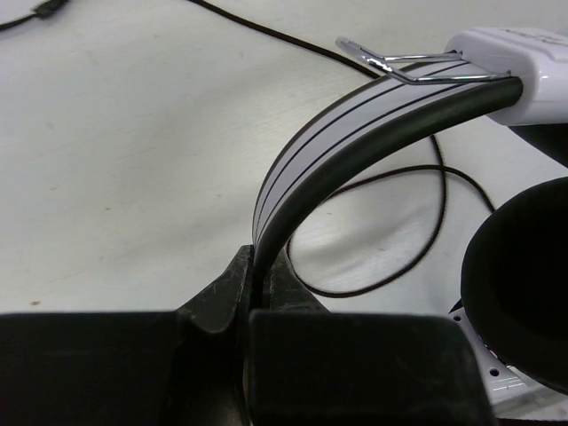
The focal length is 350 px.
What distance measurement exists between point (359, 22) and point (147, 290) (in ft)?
0.949

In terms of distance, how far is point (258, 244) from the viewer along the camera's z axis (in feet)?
0.369

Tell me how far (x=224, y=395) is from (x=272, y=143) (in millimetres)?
250

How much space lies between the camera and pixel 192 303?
86mm

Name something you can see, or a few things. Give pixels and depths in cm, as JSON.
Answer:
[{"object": "white headband", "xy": [355, 124], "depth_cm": 10.0}, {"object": "black-padded earcup", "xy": [524, 284], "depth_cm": 16.5}]

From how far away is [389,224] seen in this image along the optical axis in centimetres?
30.6

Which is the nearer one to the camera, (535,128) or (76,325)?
(76,325)

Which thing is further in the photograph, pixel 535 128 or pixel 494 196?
pixel 494 196

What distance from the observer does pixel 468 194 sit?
30.6cm

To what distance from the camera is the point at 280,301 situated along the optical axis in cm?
8.7

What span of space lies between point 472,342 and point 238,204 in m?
0.195

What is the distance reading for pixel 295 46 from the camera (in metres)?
0.285

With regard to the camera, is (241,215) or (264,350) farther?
(241,215)

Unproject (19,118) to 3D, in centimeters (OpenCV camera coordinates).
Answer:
(-21.1, -8.0, 28.1)

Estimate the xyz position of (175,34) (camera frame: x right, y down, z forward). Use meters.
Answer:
(-0.082, -0.147, 0.279)

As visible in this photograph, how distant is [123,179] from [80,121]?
5.8 centimetres

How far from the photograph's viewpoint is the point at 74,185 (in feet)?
0.949

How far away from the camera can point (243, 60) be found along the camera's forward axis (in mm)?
284
